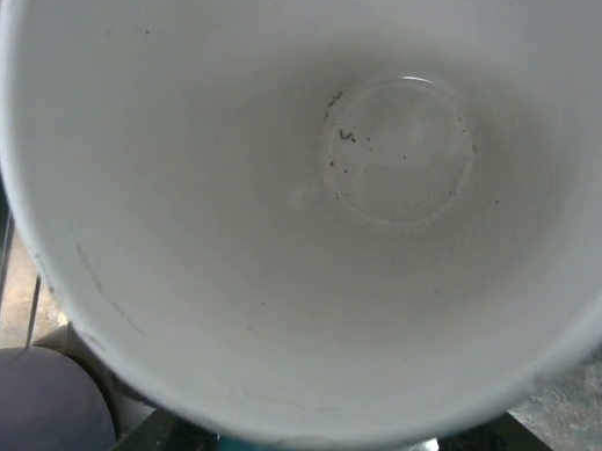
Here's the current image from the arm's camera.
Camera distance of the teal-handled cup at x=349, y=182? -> By my estimate, the teal-handled cup at x=349, y=182 is 0.148 m from the camera.
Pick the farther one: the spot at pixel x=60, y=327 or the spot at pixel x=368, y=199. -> Of the pair the spot at pixel x=60, y=327 and the spot at pixel x=368, y=199, the one farther out is the spot at pixel x=60, y=327.
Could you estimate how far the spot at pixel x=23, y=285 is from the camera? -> The estimated depth of the spot at pixel x=23, y=285 from the camera is 0.200 m.
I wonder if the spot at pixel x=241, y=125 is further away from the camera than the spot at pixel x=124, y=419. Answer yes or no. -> No
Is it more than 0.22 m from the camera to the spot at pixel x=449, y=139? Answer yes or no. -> No
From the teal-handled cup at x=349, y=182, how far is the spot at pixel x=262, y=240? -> From the teal-handled cup at x=349, y=182 to the spot at pixel x=262, y=240 it is 0.058 m.
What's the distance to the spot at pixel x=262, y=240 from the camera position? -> By my estimate, the spot at pixel x=262, y=240 is 0.098 m from the camera.
